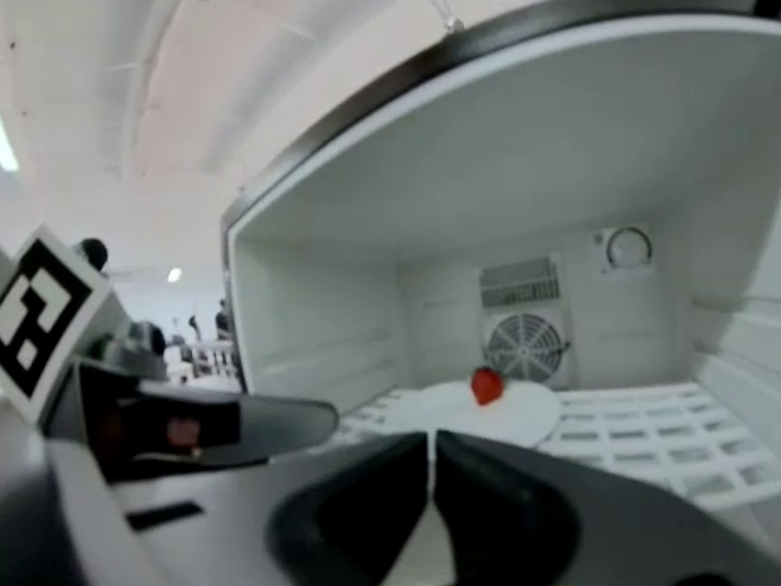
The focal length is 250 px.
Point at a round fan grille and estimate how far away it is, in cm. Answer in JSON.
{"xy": [527, 347], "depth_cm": 25.8}
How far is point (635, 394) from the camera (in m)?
0.189
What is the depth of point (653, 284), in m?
0.198
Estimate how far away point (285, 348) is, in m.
0.210
